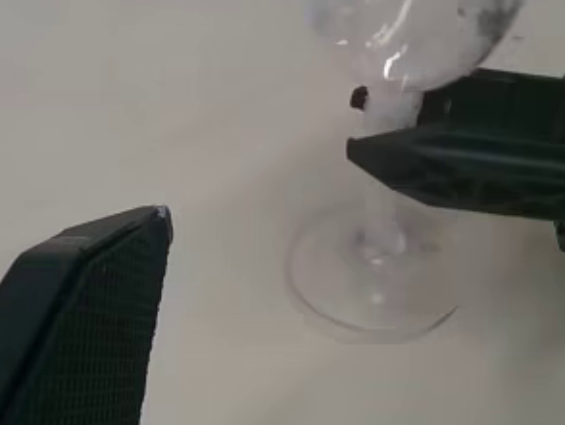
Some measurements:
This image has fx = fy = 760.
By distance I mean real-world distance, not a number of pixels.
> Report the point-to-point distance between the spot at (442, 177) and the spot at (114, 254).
Approximately 5.5 in.
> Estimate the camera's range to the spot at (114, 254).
Looks like 3.3 in.
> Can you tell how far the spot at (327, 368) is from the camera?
It's about 10.2 in away.
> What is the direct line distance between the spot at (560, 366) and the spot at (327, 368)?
roughly 3.1 in
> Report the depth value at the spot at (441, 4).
The depth is 7.4 in.
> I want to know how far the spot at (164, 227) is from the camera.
It's roughly 4.1 in from the lens.
